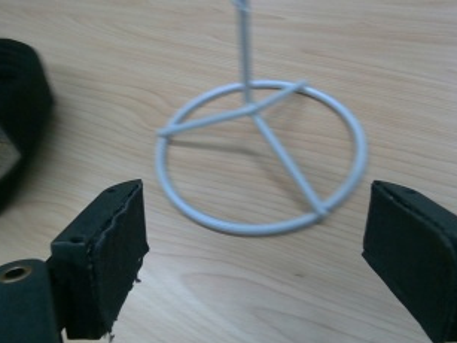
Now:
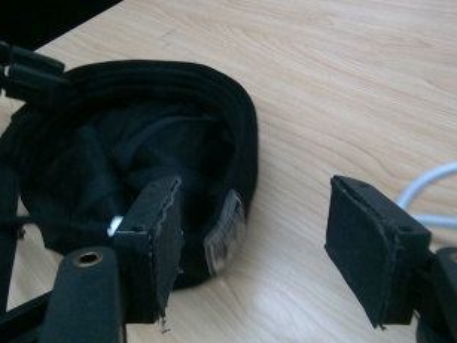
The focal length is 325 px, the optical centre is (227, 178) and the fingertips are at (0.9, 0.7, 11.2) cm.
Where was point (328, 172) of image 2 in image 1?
[122, 113]
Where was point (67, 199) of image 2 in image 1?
out of view
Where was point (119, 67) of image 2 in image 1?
out of view
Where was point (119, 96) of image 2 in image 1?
out of view
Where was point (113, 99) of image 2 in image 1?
out of view
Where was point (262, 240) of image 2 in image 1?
[58, 173]
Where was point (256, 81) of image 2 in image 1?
[76, 55]
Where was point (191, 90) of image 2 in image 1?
out of view
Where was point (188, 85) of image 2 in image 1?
out of view
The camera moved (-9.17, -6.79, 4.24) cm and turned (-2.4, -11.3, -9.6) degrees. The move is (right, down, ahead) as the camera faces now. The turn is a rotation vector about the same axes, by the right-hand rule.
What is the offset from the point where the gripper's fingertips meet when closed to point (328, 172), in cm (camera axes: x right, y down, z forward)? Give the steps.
In image 1: (122, 113)
Lens distortion: small
With the camera's turn undone = (122, 113) rotated by (2.4, 11.3, 9.6) degrees = (201, 91)
Disparity in x = 201 − 328 = -127 px
Pixels from centre = 201 − 227 = -26 px
Depth = (focal length × move right − pixels from centre × move ahead) ÷ disparity = (325 × (-9.17) − (-26) × 4.24) ÷ (-127) = (-2980.25 − (-110.24)) ÷ (-127) = -2870.01 ÷ (-127) = 22.6 cm
Right of the camera = (x − centre x) × depth ÷ focal length = (328 − 227) × 22.6 ÷ 325 = 7.0 cm
Down from the camera = (y − centre y) × depth ÷ focal length = (172 − 178) × 22.6 ÷ 325 = -0.4 cm
From the fingertips = (right, down, depth) − fingertips = (7.0, -0.4, 22.6) − (0.9, 0.7, 11.2) = (6.1, -1.1, 11.4) cm
Is that point where the fingertips would close? no
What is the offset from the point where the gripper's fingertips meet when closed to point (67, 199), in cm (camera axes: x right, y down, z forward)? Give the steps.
In image 1: out of view, so can't triangulate
Depth by eye ≈ 21.9 cm
Right of the camera = (x − centre x) × depth ÷ focal length = (67 − 227) × 21.9 ÷ 325 = -10.8 cm
Down from the camera = (y − centre y) × depth ÷ focal length = (199 − 178) × 21.9 ÷ 325 = 1.4 cm
From the fingertips = (right, down, depth) − fingertips = (-10.8, 1.4, 21.9) − (0.9, 0.7, 11.2) = (-11.7, 0.7, 10.7) cm
Is that point where the fingertips would close? no
